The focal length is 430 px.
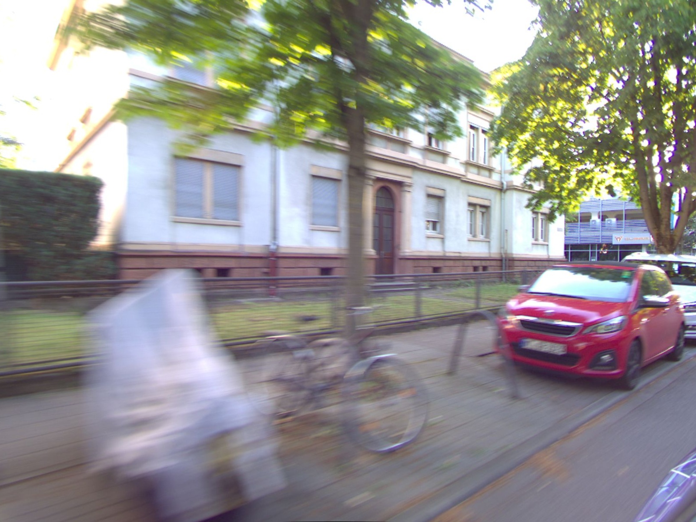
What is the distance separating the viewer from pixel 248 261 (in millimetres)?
12497

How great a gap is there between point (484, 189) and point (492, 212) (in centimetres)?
130

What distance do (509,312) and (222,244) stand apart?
8.50 m

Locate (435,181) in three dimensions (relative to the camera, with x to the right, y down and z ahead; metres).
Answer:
(3.63, -3.18, 17.96)

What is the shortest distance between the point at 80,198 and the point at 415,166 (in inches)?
460

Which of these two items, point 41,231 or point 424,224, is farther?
point 424,224

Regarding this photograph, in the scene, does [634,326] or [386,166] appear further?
[386,166]

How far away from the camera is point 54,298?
30.8 feet

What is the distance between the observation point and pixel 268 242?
1307 cm

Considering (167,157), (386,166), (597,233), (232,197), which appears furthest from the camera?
(597,233)

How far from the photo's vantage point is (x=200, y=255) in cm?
1158

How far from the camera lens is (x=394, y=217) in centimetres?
1677

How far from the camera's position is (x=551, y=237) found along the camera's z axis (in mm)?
24503

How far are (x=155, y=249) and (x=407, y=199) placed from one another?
952cm

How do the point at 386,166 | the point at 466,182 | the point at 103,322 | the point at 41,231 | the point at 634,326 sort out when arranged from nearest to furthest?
the point at 634,326 < the point at 103,322 < the point at 41,231 < the point at 386,166 < the point at 466,182

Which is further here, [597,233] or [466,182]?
[597,233]

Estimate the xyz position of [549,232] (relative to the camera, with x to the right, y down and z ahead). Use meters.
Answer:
(11.30, -1.53, 24.52)

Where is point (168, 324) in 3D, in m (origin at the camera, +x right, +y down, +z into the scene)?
(-3.11, 1.06, 7.45)

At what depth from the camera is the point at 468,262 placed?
784 inches

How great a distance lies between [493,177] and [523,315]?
17.2 meters

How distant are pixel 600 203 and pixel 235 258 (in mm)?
46087

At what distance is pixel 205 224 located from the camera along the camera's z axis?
11835mm

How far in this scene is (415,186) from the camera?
17.1 metres
